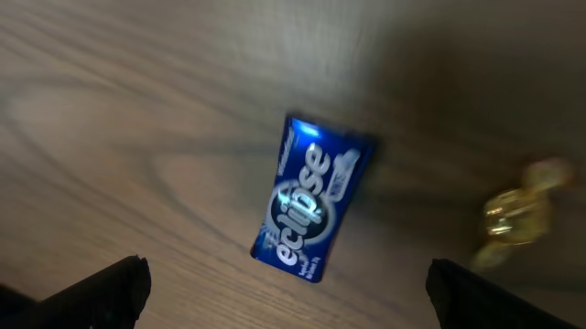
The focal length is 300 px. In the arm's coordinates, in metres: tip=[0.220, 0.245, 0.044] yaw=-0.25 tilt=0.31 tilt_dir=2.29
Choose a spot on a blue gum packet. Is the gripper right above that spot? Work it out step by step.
Blue gum packet: pixel (313, 209)
Spot straight below the gripper: (313, 212)
Gap right in the image ≈ 0.000 m
Gap up in the image ≈ 0.002 m
Image right, in the arm's axes = (cos(yaw), sin(yaw)) = (cos(-0.25), sin(-0.25)) = (0.969, -0.247)
Image up, in the arm's axes = (-sin(yaw), cos(yaw)) = (0.247, 0.969)
Move = gap right × image right + gap up × image up = 0.000 × (0.969, -0.247) + 0.002 × (0.247, 0.969) = (0.000, 0.002) m
Target = tip + move = (0.220, 0.245) + (0.000, 0.002) = (0.220, 0.247) m
Distance to move = √(0.000² + 0.002²) = 0.002 m
Lined up (within 0.02 m)? 0.002 < 0.02, so yes
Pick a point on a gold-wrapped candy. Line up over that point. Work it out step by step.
Gold-wrapped candy: pixel (515, 209)
Spot straight below the gripper: (313, 212)
Gap right in the image ≈ 0.082 m
Gap up in the image ≈ 0.006 m
Image right, in the arm's axes = (cos(yaw), sin(yaw)) = (cos(-0.25), sin(-0.25)) = (0.969, -0.247)
Image up, in the arm's axes = (-sin(yaw), cos(yaw)) = (0.247, 0.969)
Move = gap right × image right + gap up × image up = 0.082 × (0.969, -0.247) + 0.006 × (0.247, 0.969) = (0.081, -0.014) m
Target = tip + move = (0.220, 0.245) + (0.081, -0.014) = (0.301, 0.231) m
Distance to move = √(0.081² + (-0.014)²) = 0.082 m
Lined up already (within 0.02 m)? 0.082 ≥ 0.02, so no
